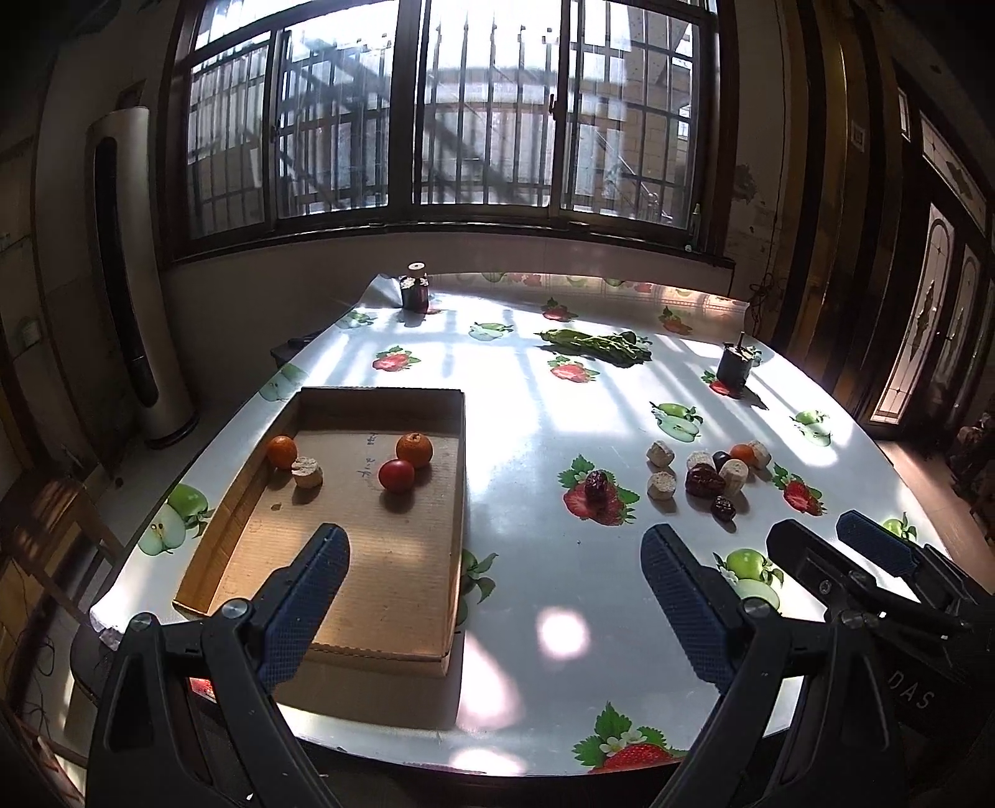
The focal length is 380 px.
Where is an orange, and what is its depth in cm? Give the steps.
Position in the image: (412, 447)
Endpoints: (398, 440), (431, 457)
Size in pixels = √((431 − 398)² + (457 − 440)²) = 37 px
Actual size ≈ 3.5 cm
Depth = focal length × actual size ÷ size in pixels = 380 × 3.5 ÷ 37 = 35.9 cm
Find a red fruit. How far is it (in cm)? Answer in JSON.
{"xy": [392, 363], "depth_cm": 55.4}
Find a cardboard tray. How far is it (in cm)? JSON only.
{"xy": [392, 615], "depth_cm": 23.2}
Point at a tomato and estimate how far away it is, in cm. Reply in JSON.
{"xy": [395, 475], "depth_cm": 32.0}
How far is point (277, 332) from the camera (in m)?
1.50
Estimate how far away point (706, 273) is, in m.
1.30
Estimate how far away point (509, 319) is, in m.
0.72
